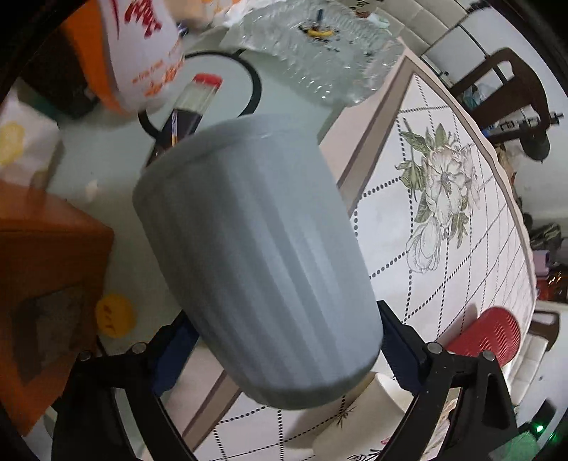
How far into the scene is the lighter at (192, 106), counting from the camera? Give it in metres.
0.120 m

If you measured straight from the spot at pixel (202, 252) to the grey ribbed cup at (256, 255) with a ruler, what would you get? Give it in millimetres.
16 mm

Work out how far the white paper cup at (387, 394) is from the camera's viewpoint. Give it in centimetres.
13.1 cm

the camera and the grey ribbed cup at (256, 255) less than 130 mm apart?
yes

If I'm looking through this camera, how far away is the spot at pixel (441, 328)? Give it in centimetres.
18.1 cm

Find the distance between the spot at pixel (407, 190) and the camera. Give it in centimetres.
16.3 cm

